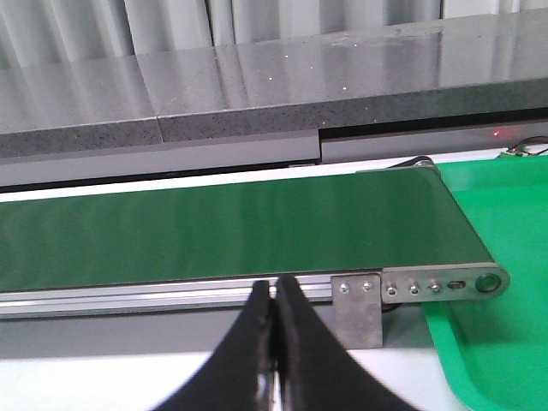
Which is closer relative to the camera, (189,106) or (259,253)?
(259,253)

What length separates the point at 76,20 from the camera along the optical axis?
112.4cm

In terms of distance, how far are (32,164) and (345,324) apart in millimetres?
539

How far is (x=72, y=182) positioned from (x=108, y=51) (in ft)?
2.145

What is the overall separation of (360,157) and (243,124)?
17.5cm

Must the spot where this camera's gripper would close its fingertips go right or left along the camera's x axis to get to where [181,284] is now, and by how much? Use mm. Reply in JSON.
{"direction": "left", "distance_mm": 67}

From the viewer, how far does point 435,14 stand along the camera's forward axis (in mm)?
1072

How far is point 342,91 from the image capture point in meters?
0.588

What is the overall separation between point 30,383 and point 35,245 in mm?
111

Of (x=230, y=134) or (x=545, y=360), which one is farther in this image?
(x=230, y=134)

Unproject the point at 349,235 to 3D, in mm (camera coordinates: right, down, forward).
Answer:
(61, 31, 325)

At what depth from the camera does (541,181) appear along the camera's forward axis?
0.478 meters

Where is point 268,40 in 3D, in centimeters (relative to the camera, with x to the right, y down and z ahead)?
(-0.7, -39.8, 108.9)

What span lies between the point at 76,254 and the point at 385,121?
407mm

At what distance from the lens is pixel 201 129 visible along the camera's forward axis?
0.583 metres

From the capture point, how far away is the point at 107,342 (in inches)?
13.97

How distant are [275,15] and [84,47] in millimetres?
526

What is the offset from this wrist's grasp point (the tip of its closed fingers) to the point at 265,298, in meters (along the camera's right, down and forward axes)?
(-0.004, -0.008, -0.018)

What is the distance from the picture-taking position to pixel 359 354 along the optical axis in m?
0.314

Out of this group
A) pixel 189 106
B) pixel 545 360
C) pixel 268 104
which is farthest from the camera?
pixel 189 106

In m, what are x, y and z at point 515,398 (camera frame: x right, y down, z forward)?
(0.152, 0.127, 0.265)

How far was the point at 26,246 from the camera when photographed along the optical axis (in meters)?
0.369

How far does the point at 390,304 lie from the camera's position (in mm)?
299

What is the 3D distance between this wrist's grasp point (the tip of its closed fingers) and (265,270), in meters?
0.186

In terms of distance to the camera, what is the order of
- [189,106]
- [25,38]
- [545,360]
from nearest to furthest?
[545,360] < [189,106] < [25,38]

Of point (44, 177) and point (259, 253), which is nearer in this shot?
point (259, 253)

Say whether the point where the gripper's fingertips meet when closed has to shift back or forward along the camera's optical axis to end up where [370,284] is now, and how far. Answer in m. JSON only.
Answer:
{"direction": "forward", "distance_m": 0.172}
